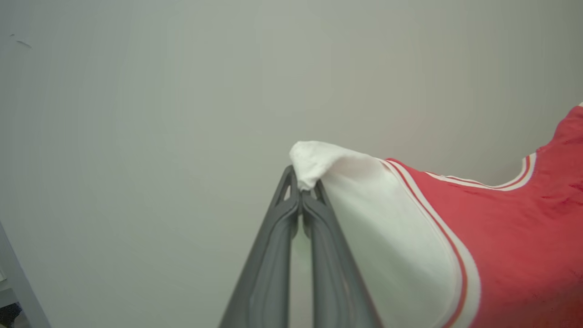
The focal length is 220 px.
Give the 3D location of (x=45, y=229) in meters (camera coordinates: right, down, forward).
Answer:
(-0.386, 0.115, 0.328)

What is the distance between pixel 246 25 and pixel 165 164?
24.4cm

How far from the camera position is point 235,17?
0.328m

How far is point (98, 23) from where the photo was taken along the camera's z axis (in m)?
0.308

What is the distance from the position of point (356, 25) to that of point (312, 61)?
3.63 inches

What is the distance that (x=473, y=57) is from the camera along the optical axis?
14.35 inches

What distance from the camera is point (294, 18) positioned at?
33.7cm

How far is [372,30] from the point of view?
34.9 centimetres

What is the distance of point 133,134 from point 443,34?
52.0cm

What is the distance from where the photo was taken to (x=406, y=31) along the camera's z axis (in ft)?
1.157

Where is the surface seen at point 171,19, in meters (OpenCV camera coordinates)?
(-0.176, -0.203, 0.320)

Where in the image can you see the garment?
[524, 228]

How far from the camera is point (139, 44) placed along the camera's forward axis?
318 millimetres

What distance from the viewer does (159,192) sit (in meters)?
0.340

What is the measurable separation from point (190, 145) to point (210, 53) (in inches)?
5.61
